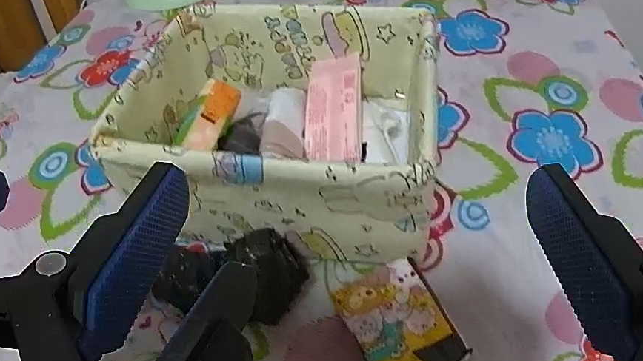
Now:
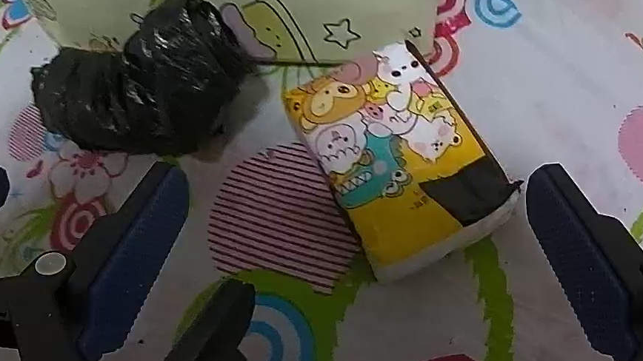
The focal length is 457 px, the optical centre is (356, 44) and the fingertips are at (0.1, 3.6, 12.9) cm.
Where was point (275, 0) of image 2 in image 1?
[324, 233]
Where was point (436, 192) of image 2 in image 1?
[422, 355]
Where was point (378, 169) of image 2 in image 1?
[389, 342]
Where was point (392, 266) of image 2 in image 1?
out of view
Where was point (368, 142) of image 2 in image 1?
[384, 326]
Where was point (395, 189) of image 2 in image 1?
[399, 354]
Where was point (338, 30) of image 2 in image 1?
[364, 249]
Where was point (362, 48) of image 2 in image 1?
[379, 258]
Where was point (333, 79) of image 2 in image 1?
[362, 285]
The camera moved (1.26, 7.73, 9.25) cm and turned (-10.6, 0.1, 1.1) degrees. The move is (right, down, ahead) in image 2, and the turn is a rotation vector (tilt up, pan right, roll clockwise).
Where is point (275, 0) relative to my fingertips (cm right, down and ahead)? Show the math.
Match in image 1: (324, 233)
Lens distortion: too large to triangulate
Estimated depth ≈ 16.6 cm
Right of the camera = (x − centre x) × depth / focal length = (275 − 356) × 16.6 / 457 = -2.9 cm
Down from the camera = (y − centre y) × depth / focal length = (0 − 44) × 16.6 / 457 = -1.6 cm
Offset = (right, down, depth) − fingertips = (-2.9, -1.6, 16.6) − (0.1, 3.6, 12.9) = (-3.0, -5.2, 3.7) cm
If I closed now, would that point be between the fingertips? no
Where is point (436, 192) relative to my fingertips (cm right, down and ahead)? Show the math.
Match in image 1: (422, 355)
Lens distortion: too large to triangulate
Estimated depth ≈ 12.5 cm
Right of the camera ≈ 2.3 cm
Down from the camera ≈ 4.3 cm
Offset = (right, down, depth) − fingertips = (2.3, 4.3, 12.5) − (0.1, 3.6, 12.9) = (2.2, 0.7, -0.4) cm
If I closed now, would that point be between the fingertips? maybe
